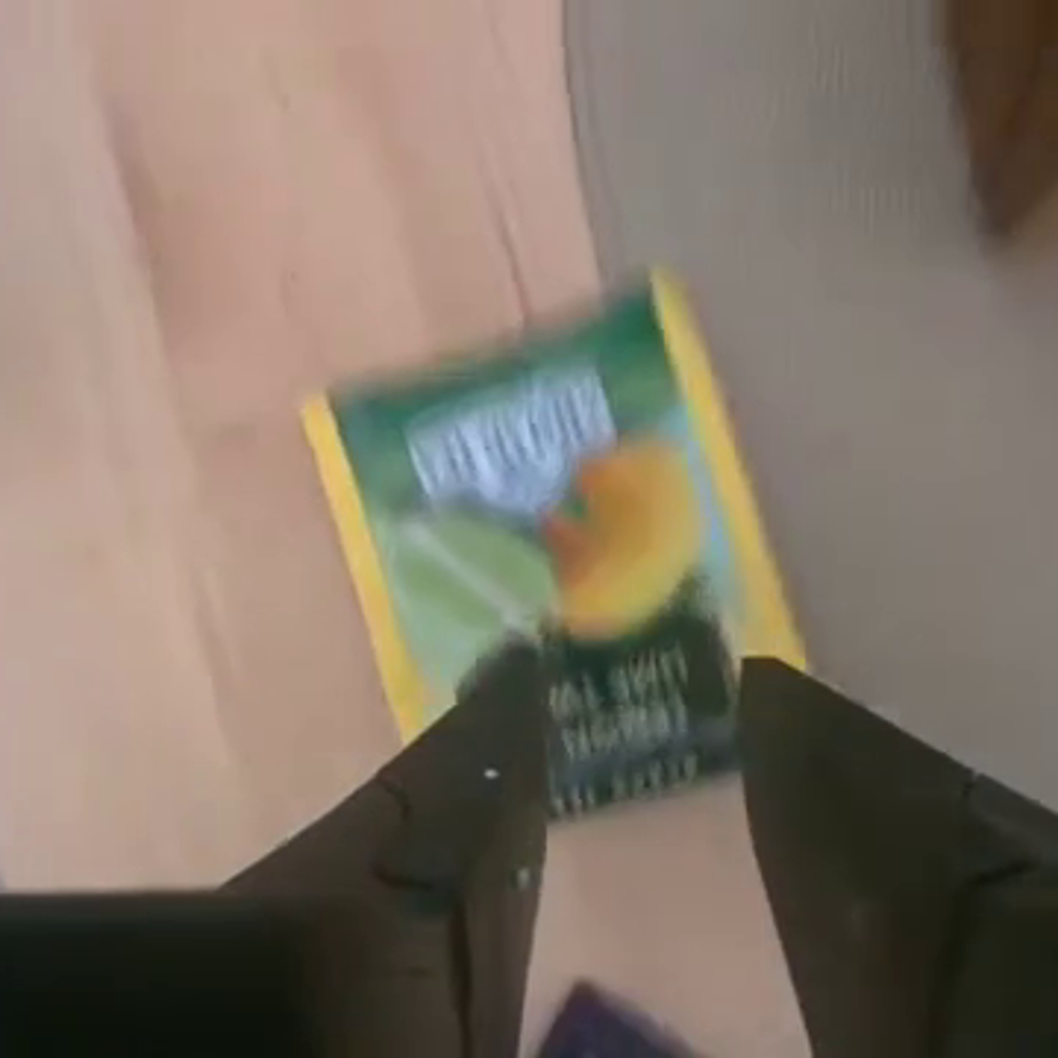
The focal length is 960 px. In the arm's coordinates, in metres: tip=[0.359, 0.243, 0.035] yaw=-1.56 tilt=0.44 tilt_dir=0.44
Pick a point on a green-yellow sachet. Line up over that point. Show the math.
Green-yellow sachet: at (548, 545)
Where the gripper would land: (679, 664)
Offset right in the picture ≈ -0.021 m
Offset up in the picture ≈ 0.018 m
Picture right, in the arm's axes = (cos(yaw), sin(yaw)) = (cos(-1.56), sin(-1.56)) = (0.011, -1.000)
Picture up, in the arm's axes = (-sin(yaw), cos(yaw)) = (1.000, 0.011)
Move = offset right × picture right + offset up × picture up = -0.021 × (0.011, -1.000) + 0.018 × (1.000, 0.011) = (0.018, 0.021) m
Goal = tip + move = (0.359, 0.243) + (0.018, 0.021) = (0.377, 0.264) m
Length of the move = √(0.018² + 0.021²) = 0.028 m
Lined up already (within 0.02 m)? 0.028 ≥ 0.02, so no
